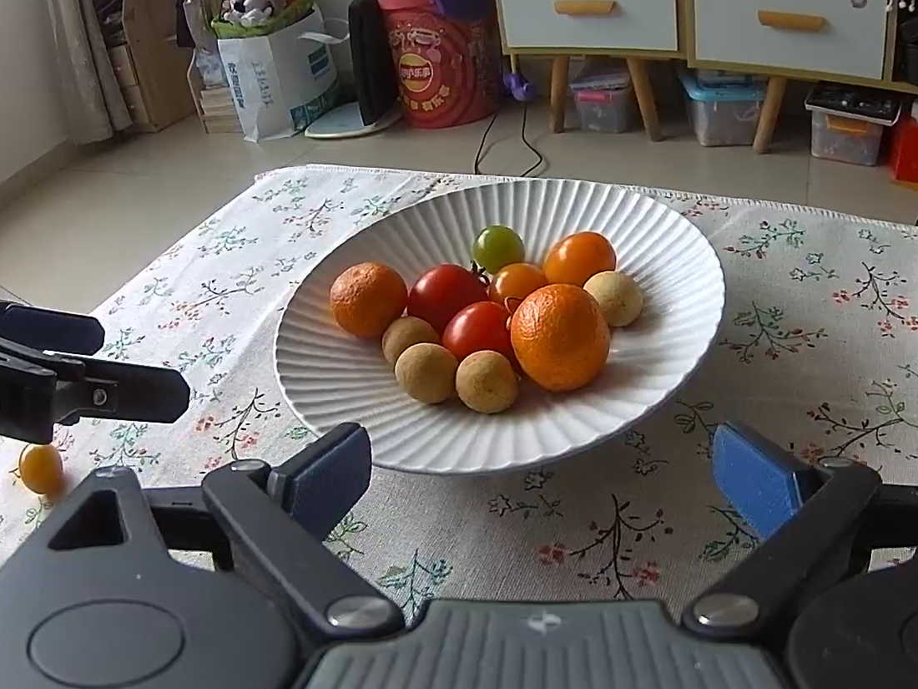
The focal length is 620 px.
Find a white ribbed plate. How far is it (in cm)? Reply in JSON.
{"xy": [346, 387], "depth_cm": 25.9}
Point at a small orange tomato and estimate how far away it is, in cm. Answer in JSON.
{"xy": [39, 468], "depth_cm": 24.1}
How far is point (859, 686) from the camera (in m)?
0.041
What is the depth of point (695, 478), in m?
0.233
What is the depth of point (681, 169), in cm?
114.4
